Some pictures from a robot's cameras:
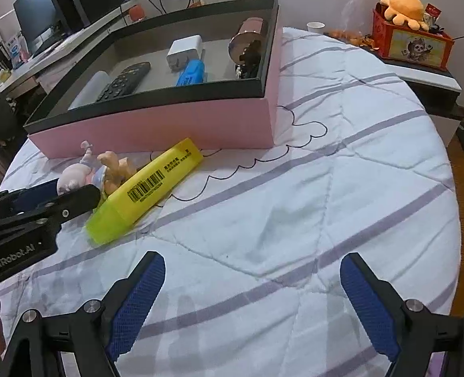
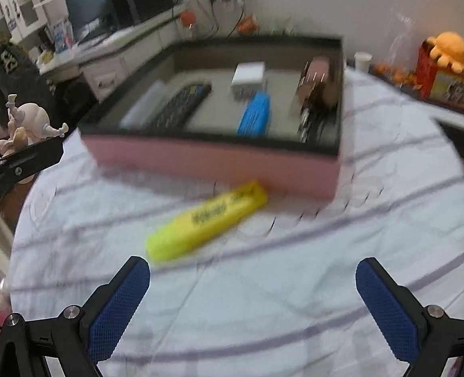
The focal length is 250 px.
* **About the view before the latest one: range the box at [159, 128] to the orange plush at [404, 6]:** 98.7cm
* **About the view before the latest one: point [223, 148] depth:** 18.8cm
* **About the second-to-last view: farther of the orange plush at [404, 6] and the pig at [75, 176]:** the orange plush
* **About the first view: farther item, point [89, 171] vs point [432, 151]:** point [89, 171]
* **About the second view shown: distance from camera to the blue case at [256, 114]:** 24.4cm
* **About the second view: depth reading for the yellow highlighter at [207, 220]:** 18.3cm
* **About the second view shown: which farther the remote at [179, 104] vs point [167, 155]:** the remote at [179, 104]
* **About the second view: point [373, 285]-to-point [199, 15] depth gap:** 95.5cm
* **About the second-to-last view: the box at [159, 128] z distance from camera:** 18.2cm
